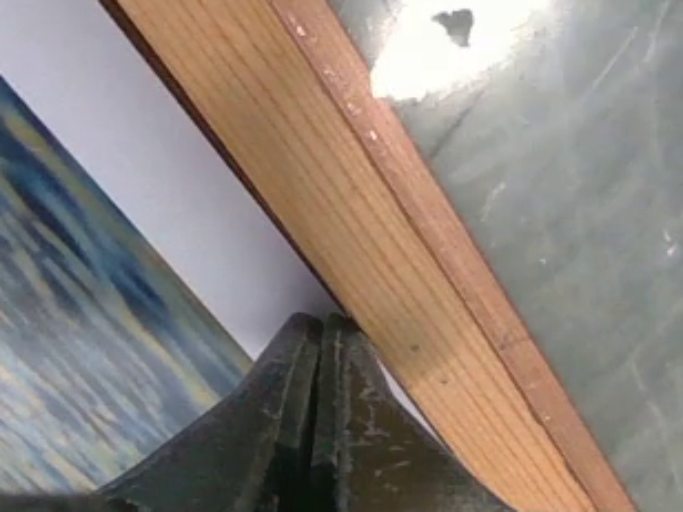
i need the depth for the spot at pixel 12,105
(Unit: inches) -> Roughly 4.9 in.
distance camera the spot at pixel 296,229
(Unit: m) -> Maybe 0.128 m.
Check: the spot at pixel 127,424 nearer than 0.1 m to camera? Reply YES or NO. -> NO
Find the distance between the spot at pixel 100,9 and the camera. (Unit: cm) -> That's 12.0 cm.
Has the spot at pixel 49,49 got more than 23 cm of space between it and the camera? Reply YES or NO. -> NO
